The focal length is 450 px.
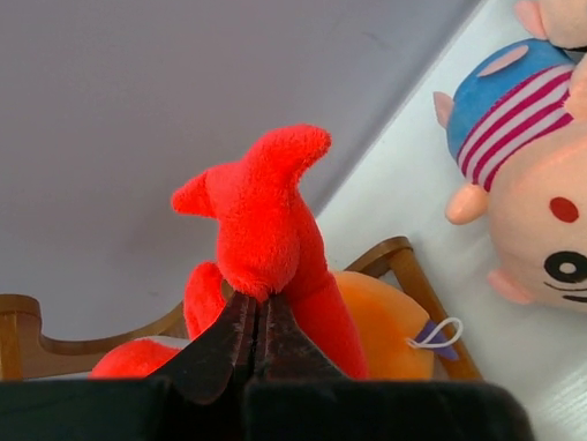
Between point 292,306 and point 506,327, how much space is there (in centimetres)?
24.6

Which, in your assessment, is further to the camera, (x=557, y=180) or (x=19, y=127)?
(x=19, y=127)

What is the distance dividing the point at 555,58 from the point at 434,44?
0.14 m

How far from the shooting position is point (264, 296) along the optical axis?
128 mm

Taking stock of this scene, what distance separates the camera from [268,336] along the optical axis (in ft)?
0.32

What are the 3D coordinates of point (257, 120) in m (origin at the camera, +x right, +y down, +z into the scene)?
(-0.027, -0.075, 0.345)

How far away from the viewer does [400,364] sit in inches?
11.33

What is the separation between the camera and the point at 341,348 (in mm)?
144

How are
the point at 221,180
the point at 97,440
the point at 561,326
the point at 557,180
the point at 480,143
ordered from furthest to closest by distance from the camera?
1. the point at 561,326
2. the point at 480,143
3. the point at 557,180
4. the point at 221,180
5. the point at 97,440

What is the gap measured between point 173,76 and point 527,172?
0.21 meters

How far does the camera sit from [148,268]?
0.41 meters

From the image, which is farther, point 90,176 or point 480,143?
point 90,176

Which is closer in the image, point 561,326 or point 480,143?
point 480,143

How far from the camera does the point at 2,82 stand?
0.23 meters

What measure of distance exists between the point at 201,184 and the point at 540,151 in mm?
190

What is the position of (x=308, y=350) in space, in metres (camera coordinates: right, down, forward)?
(0.003, 0.026, 0.090)

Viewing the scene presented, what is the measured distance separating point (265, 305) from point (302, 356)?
3.7cm

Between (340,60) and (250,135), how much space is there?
0.286ft

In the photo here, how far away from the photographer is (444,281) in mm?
362

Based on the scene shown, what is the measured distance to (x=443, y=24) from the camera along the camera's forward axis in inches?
14.54

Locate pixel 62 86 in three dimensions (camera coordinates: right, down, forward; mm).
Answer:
(-129, -75, 250)

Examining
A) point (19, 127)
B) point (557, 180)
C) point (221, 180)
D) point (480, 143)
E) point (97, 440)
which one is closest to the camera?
point (97, 440)

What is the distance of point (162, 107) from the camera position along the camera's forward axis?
294 millimetres
